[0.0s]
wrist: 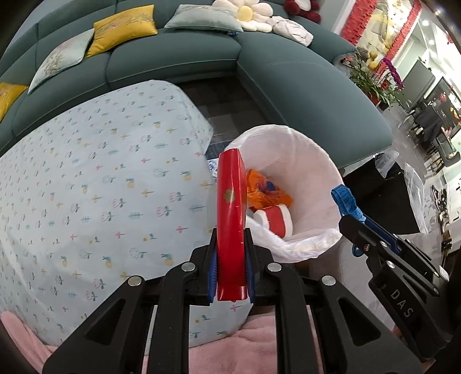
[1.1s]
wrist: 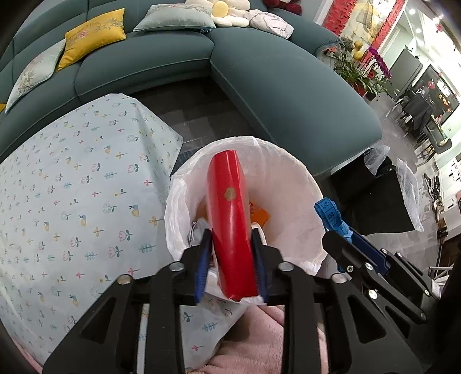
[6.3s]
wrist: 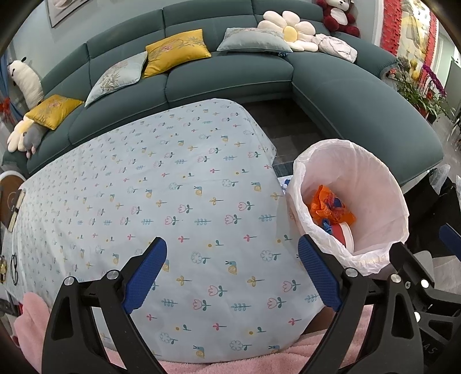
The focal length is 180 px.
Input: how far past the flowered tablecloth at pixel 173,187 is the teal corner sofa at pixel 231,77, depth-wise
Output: 458 mm
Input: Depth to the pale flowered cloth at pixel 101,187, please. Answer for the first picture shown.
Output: 245 mm
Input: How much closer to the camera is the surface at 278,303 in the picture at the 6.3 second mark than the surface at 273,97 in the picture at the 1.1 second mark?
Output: 326 mm
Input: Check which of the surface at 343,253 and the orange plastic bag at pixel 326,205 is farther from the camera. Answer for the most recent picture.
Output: The orange plastic bag at pixel 326,205
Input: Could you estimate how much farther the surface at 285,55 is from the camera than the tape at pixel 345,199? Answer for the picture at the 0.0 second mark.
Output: 563 mm
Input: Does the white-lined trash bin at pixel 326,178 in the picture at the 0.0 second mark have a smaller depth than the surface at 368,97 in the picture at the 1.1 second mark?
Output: Yes
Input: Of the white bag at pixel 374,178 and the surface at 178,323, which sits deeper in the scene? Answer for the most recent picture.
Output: The white bag at pixel 374,178
